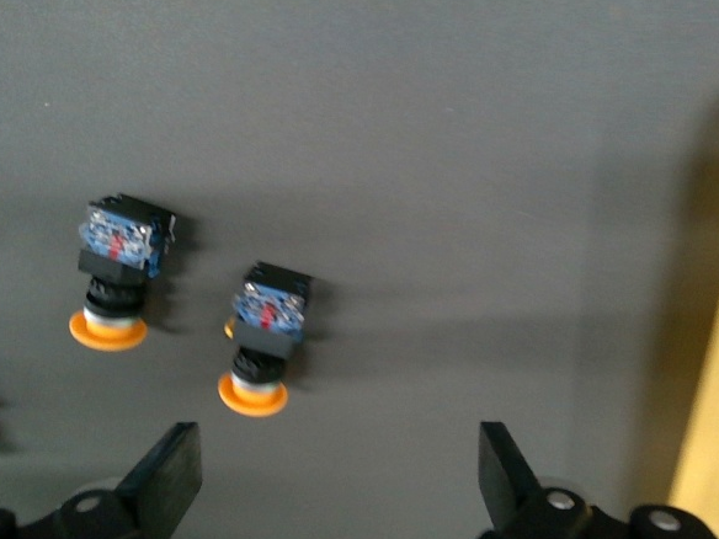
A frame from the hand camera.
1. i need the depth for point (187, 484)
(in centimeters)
14.1 centimeters.
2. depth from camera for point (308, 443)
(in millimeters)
315 millimeters, roughly.
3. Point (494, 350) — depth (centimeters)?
Looks like 27.8 centimeters.
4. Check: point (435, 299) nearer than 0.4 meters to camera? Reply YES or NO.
YES.
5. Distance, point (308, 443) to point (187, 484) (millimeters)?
About 182 millimeters, straight-line.
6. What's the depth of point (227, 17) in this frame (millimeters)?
Close to 224 millimeters.
